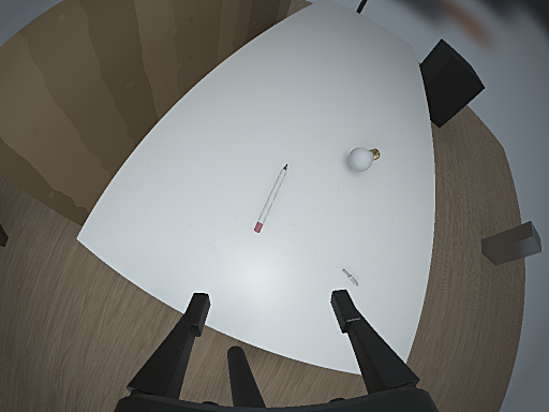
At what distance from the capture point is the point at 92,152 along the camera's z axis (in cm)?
47.0

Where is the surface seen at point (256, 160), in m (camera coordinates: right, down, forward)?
(-0.034, -0.088, 0.423)

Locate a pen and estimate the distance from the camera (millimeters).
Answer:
[270,200], 389 millimeters

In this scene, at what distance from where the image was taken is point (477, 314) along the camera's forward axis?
1.400m

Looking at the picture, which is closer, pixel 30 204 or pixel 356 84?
pixel 356 84

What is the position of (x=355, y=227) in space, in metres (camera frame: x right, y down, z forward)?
(0.161, 0.044, 0.421)

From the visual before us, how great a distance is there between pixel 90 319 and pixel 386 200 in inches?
57.75

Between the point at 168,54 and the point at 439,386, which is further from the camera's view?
the point at 439,386

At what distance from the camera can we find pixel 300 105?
508mm

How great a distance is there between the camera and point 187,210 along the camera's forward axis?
14.11 inches

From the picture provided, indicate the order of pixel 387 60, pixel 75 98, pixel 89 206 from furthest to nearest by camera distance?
1. pixel 387 60
2. pixel 89 206
3. pixel 75 98

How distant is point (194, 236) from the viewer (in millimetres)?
347

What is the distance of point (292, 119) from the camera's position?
0.483 metres

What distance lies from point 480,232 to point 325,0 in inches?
108.27

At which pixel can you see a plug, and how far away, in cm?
[351, 278], 37.5 cm

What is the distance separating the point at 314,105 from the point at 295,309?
1.529 feet

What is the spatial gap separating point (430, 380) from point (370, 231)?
184.4 cm

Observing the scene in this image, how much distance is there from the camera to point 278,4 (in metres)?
1.012

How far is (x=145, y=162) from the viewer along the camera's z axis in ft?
1.210

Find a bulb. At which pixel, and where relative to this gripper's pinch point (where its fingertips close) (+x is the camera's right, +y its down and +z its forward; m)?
(362, 158), offset (0.184, -0.151, 0.310)
